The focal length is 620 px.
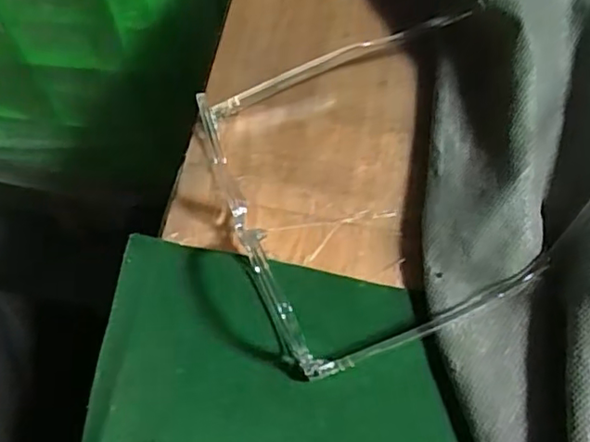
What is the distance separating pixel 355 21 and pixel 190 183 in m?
0.145

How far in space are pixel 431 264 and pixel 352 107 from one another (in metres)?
0.107

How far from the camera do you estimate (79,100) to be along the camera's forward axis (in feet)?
2.196

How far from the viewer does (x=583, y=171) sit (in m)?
0.282

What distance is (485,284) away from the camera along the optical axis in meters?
0.286

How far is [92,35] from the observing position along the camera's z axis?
1.895 ft

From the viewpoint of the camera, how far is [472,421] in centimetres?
26.6

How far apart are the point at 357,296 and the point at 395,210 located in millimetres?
51

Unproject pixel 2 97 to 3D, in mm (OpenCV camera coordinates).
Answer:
(-330, -139, 682)

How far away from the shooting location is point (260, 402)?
0.913ft

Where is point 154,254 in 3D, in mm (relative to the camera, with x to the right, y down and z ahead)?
(-69, 16, 301)

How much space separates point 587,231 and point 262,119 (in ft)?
0.573

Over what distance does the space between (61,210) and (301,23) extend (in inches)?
30.14

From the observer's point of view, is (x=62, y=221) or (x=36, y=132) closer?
(x=36, y=132)

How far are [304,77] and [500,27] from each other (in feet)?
0.338

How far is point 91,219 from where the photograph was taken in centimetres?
101.9

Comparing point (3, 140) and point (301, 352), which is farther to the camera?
point (3, 140)

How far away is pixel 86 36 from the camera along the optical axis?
579mm

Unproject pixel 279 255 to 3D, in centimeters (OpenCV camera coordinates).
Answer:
(-0.8, 1.7, 31.1)

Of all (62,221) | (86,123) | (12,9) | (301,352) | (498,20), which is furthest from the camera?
(62,221)

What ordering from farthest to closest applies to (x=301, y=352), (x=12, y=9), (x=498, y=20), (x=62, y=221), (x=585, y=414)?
(x=62, y=221) → (x=12, y=9) → (x=498, y=20) → (x=301, y=352) → (x=585, y=414)

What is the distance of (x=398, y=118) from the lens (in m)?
0.349

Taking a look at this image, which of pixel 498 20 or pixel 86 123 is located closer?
pixel 498 20
